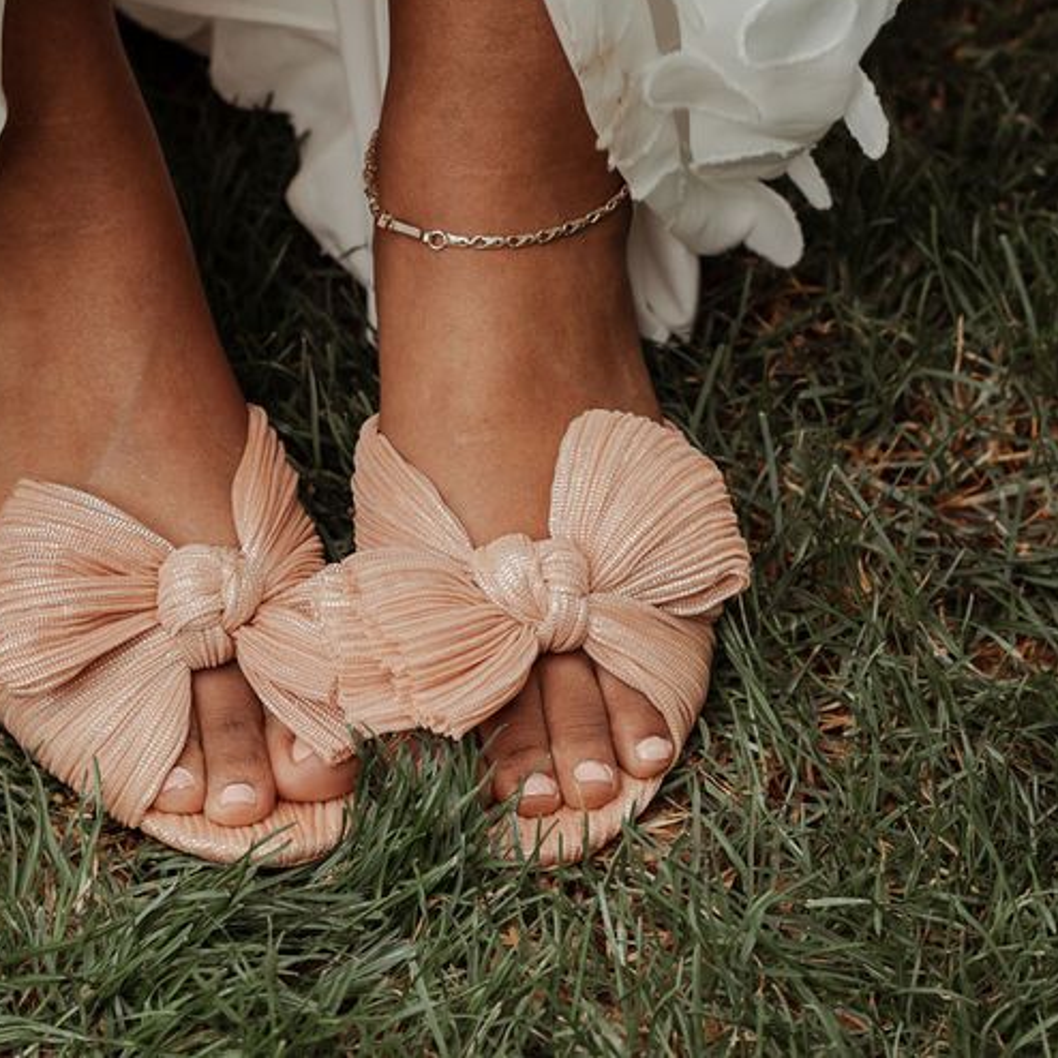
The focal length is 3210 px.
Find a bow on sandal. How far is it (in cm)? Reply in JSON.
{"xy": [144, 639], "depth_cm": 86.5}
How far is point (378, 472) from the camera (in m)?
0.891
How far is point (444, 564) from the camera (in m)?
0.863
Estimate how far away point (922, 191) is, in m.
1.012
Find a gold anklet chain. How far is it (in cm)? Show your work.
Position in the image: (474, 238)
Opposite edges: (369, 204), (613, 213)
Size in the image = sqrt((613 - 369)**2 + (213 - 204)**2) = 244 px
Physical size ~ 6.8 cm
Distance = focal length * physical size / size in the image = 3210 * 6.8 / 244 = 89.5 cm
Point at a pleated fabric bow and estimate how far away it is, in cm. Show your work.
Position in the image: (536, 587)
Opposite edges: (330, 630), (737, 532)
Size in the image = sqrt((737 - 330)**2 + (630 - 532)**2) = 419 px
Physical size ~ 11.2 cm
Distance = focal length * physical size / size in the image = 3210 * 11.2 / 419 = 85.8 cm
